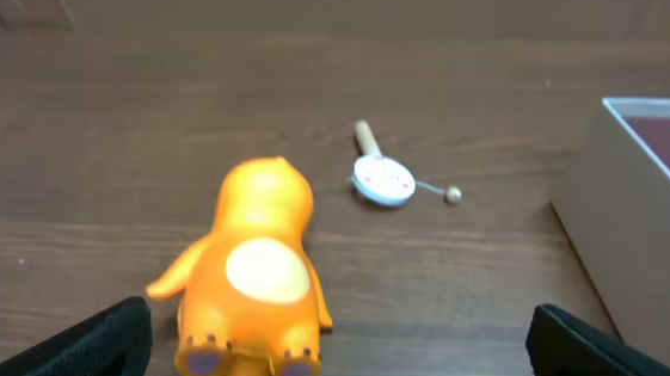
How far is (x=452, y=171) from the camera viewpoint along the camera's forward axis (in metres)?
0.328

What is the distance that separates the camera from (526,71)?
1.500 feet

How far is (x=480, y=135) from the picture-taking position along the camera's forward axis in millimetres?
365

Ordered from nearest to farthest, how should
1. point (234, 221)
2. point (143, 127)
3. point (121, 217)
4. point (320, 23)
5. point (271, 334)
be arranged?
1. point (271, 334)
2. point (234, 221)
3. point (121, 217)
4. point (143, 127)
5. point (320, 23)

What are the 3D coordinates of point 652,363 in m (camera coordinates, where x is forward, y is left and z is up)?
(0.064, -0.054, -0.030)

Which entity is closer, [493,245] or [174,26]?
[493,245]

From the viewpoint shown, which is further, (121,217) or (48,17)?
(48,17)

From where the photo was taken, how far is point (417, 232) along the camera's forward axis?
11.04 inches

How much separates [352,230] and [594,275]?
0.522 ft

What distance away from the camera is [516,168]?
12.96 inches

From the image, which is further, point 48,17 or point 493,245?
point 48,17

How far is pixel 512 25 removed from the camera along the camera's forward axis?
1.728 ft

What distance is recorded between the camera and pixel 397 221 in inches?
11.36

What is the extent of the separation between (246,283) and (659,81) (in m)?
0.518

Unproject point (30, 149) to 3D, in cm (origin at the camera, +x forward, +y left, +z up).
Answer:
(36.2, 28.3, 3.6)

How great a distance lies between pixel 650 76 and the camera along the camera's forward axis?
442 millimetres

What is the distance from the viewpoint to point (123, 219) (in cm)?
29.6

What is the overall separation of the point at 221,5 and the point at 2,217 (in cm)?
37.7

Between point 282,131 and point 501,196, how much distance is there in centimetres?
20.4

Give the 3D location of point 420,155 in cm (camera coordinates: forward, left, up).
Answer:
(34.4, -7.7, 2.9)

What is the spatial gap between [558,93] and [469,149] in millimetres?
158

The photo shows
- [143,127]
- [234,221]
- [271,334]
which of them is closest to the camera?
[271,334]

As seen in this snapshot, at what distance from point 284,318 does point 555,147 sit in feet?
0.996
